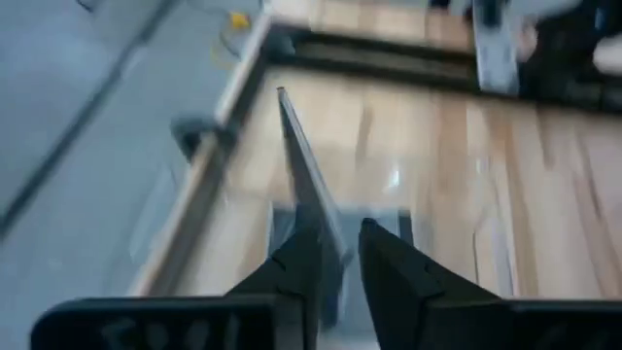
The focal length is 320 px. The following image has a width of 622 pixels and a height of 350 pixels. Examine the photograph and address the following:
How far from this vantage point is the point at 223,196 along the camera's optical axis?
0.348 m

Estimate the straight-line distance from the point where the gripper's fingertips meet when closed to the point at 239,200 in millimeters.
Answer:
253

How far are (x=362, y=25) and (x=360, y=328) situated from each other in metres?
0.438

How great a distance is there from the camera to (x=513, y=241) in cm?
32.1

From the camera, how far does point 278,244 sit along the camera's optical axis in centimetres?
31.8

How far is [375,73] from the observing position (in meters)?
0.446

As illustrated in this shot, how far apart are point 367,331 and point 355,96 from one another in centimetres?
28.9

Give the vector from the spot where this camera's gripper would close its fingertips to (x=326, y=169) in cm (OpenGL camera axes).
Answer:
(0.4, 3.0, -25.8)

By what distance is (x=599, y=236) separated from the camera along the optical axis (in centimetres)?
32.3

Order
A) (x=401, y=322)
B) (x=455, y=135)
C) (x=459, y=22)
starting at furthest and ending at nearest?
1. (x=459, y=22)
2. (x=455, y=135)
3. (x=401, y=322)

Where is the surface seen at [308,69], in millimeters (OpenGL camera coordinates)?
(-8, 158, -454)

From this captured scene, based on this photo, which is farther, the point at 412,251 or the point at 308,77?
the point at 308,77

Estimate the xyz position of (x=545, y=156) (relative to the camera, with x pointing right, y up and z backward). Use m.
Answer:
(0.280, 0.027, -0.376)

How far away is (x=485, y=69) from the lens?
1.379 feet

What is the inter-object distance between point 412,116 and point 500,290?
0.735 ft

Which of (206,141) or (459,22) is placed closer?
(206,141)

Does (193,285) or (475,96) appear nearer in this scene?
(193,285)

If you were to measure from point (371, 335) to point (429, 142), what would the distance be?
23.3 centimetres

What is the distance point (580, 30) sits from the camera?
0.315 metres

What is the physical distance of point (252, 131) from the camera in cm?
39.6

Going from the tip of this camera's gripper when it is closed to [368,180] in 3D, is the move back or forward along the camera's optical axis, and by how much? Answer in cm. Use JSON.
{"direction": "forward", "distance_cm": 25.0}

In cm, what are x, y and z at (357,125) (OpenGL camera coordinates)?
(5.5, 6.7, -40.1)

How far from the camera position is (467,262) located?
0.310m

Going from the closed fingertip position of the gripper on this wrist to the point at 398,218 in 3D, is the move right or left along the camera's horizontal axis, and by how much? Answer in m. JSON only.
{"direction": "right", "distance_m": 0.080}

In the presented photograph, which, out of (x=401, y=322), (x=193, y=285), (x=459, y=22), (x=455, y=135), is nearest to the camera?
(x=401, y=322)

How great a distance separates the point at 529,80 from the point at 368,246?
0.427m

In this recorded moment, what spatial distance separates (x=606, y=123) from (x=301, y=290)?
0.516m
